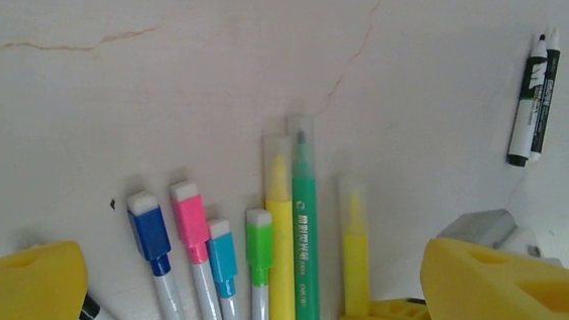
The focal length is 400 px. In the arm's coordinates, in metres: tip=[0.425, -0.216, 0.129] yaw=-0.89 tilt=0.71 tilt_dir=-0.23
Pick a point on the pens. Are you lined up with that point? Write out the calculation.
Pens: at (305, 224)
Spot straight below the gripper: (123, 183)
Gap right in the picture ≈ 0.100 m
Gap up in the picture ≈ -0.035 m
Picture right, in the arm's axes = (cos(yaw), sin(yaw)) = (cos(-0.89), sin(-0.89)) = (0.629, -0.777)
Picture up, in the arm's axes = (-sin(yaw), cos(yaw)) = (0.777, 0.629)
Move = gap right * picture right + gap up * picture up = 0.100 * (0.629, -0.777) + (-0.035) * (0.777, 0.629) = (0.036, -0.100) m
Goal = tip + move = (0.425, -0.216) + (0.036, -0.100) = (0.461, -0.316) m
Distance to move = sqrt(0.036^2 + (-0.100)^2) = 0.106 m
Lined up (within 0.02 m)? 0.106 >= 0.02, so no
